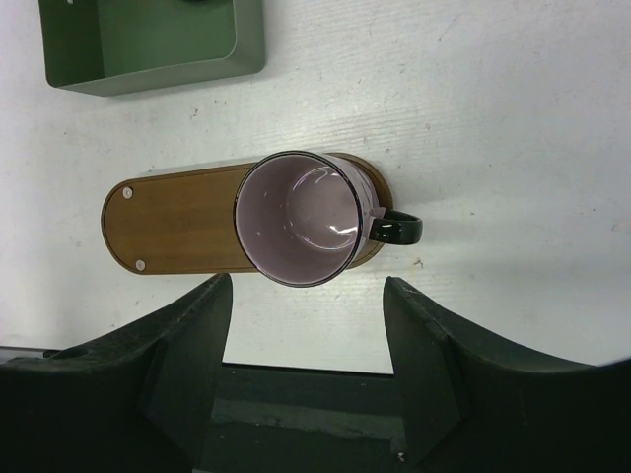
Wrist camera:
Operator: how much do we shift the wrist sideways to center the fingers on the brown wooden tray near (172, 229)
Answer in centimetres.
Robot: 13.8 cm to the left
Operator: Relative to the hand, does the black handle fall on the left or right?
Robot: Right
Operator: Looking at this photo, what's the depth of the black handle? Answer in centimetres.
Robot: 24.1 cm
Operator: How far ahead of the fingertips is the lilac mug, measured along the gripper's pointing direction? Answer in centimetres.
Robot: 14.9 cm
Operator: How far ahead of the fingertips, along the approach axis, is the brown wooden tray? Answer in centimetres.
Robot: 17.1 cm
